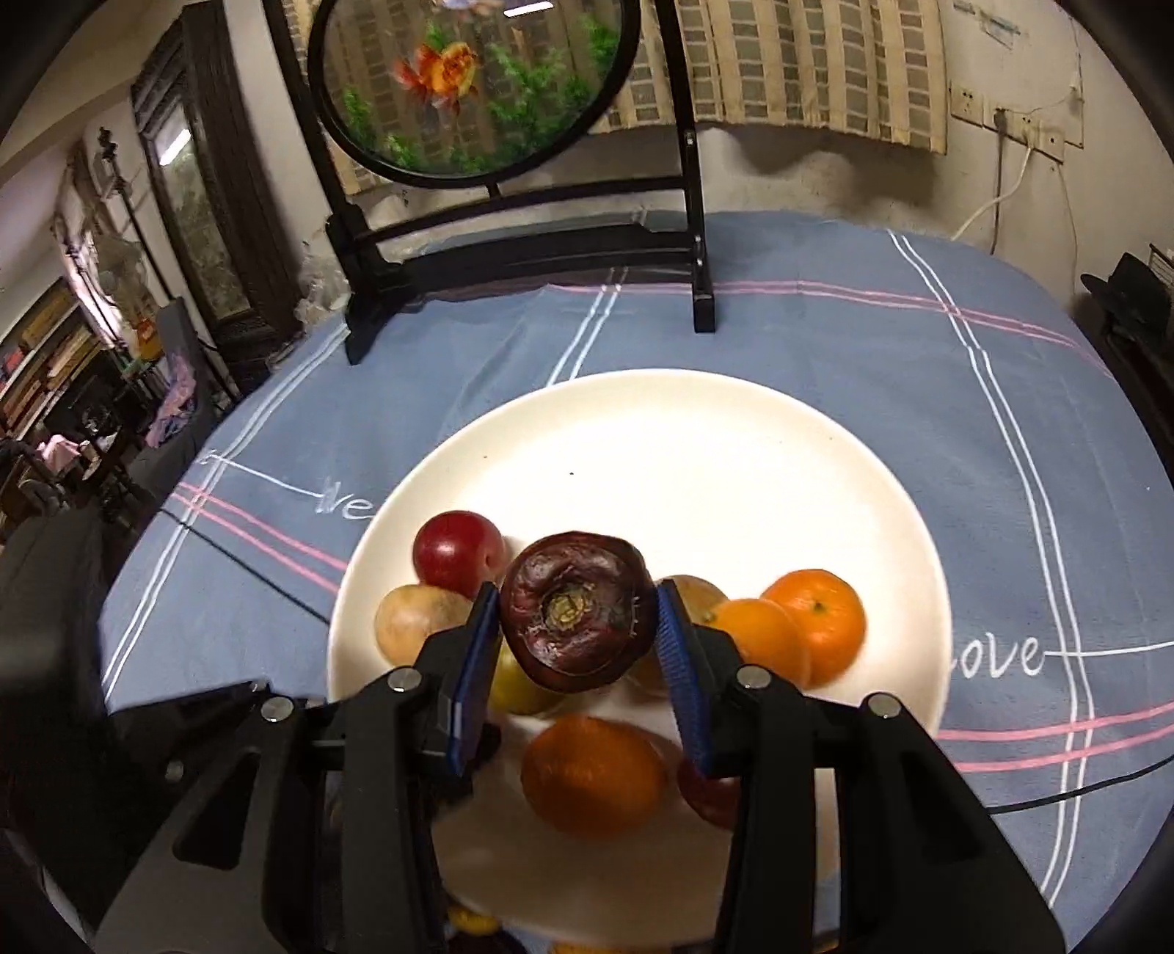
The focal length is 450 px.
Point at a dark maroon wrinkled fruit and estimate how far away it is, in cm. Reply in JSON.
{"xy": [577, 594], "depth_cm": 10.8}
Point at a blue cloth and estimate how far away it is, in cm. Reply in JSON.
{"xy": [927, 346], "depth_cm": 24.5}
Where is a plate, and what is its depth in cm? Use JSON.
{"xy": [727, 481], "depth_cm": 21.1}
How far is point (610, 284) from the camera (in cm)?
39.6
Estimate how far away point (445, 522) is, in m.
0.184
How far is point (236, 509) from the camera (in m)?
0.281
